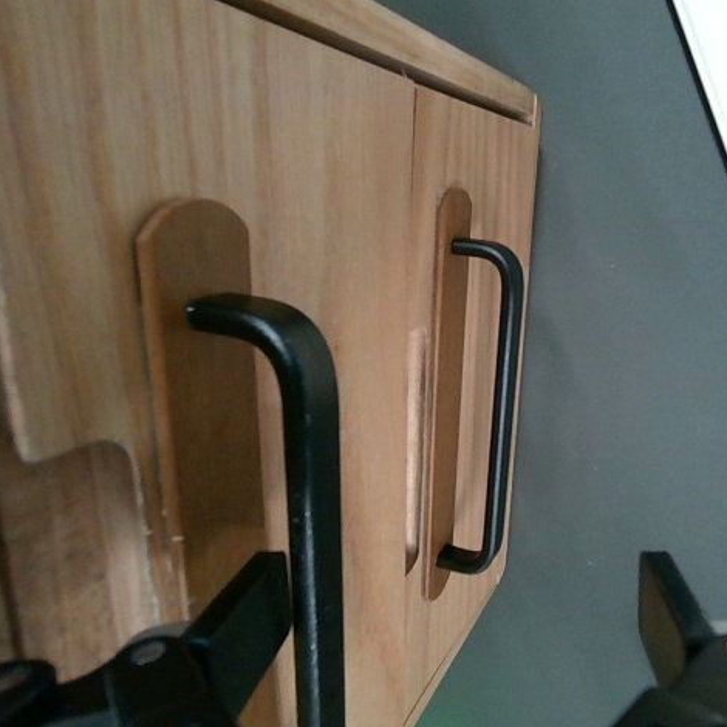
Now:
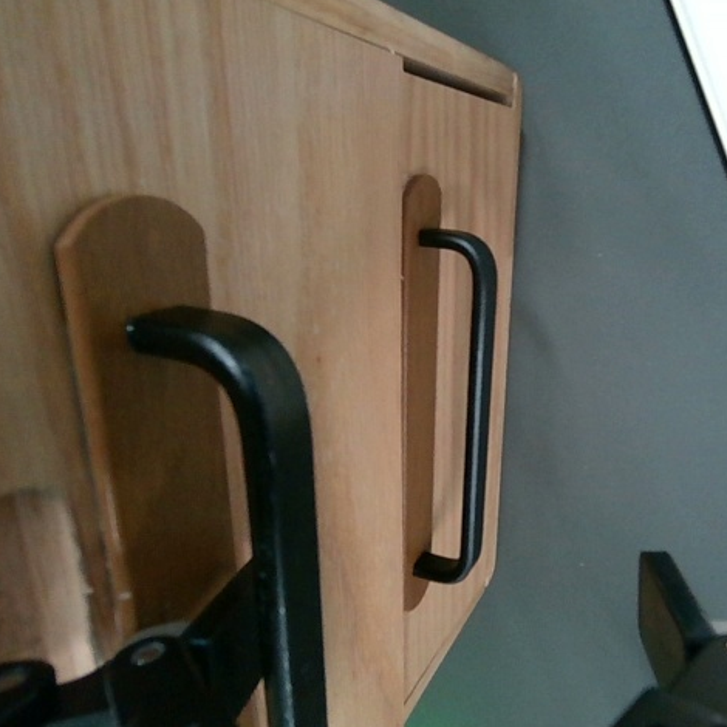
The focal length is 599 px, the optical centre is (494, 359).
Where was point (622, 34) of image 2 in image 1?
[636, 59]
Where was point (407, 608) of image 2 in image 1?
[430, 597]
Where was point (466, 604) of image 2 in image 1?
[479, 599]
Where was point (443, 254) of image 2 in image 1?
[471, 261]
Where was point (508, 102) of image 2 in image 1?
[529, 121]
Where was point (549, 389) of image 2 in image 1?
[561, 392]
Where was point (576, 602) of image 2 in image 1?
[583, 601]
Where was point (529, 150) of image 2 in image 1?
[546, 166]
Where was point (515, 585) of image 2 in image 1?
[524, 584]
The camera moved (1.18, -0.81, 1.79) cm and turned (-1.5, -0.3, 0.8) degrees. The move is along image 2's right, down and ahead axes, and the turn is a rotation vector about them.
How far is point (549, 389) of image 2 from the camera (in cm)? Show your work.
In image 1: (561, 392)
Lens distortion: small
Corrected for the turn = (561, 392) rotated by (1.5, 0.3, -0.8) degrees = (564, 375)
Shift in x = 564 - 549 = 15 px
Pixels from centre = 564 - 494 = 70 px
Depth = (focal length * move right - pixels from centre * move ahead) / shift = (599 * 1.18 - 70 * 1.79) / 15 = (706.82 - 125.3) / 15 = 581.52 / 15 = 38.8 cm
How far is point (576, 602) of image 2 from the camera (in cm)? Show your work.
In image 1: (583, 601)
Lens distortion: small
Corrected for the turn = (583, 601) rotated by (1.5, 0.3, -0.8) degrees = (589, 582)
Shift in y = 582 - 602 = -20 px
Pixels from centre = 582 - 359 = 223 px
Depth = (focal length * move down - pixels from centre * move ahead) / shift = (599 * (-0.81) - 223 * 1.79) / (-20) = (-485.19 - 399.17) / (-20) = -884.36 / (-20) = 44.2 cm
